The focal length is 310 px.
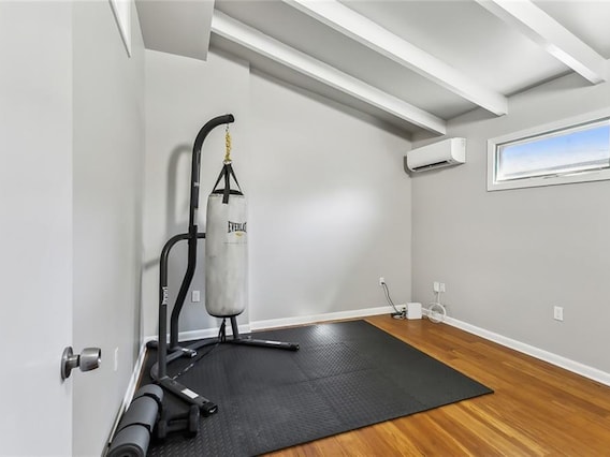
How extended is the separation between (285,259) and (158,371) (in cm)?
178

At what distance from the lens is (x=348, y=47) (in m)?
2.88

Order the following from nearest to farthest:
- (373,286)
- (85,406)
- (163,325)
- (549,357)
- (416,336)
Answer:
(85,406) → (163,325) → (549,357) → (416,336) → (373,286)

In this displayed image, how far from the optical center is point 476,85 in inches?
119

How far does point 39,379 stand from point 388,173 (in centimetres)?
421

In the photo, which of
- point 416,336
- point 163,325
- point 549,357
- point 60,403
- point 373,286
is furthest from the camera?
point 373,286

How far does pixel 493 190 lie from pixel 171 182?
3319 mm

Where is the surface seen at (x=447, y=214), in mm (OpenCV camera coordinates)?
(1761, -180, 3829)

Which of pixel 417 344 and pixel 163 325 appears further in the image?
pixel 417 344

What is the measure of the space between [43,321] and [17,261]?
14cm

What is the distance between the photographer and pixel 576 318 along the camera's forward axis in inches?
101

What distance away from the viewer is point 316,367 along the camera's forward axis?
2584 millimetres

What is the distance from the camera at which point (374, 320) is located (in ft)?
13.0

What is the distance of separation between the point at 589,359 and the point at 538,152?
182 centimetres

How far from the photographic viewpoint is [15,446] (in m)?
0.43

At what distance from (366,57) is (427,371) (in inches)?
113

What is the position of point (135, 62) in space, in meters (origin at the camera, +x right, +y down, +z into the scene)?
(-1.27, -1.25, 2.35)

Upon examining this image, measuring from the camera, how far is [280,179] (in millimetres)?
3670

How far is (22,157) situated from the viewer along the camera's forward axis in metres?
0.47

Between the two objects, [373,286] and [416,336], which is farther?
[373,286]

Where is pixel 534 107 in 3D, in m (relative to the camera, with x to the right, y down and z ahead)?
(2.14, -1.13, 2.89)

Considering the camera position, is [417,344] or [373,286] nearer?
[417,344]

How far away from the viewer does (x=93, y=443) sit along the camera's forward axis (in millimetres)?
1316
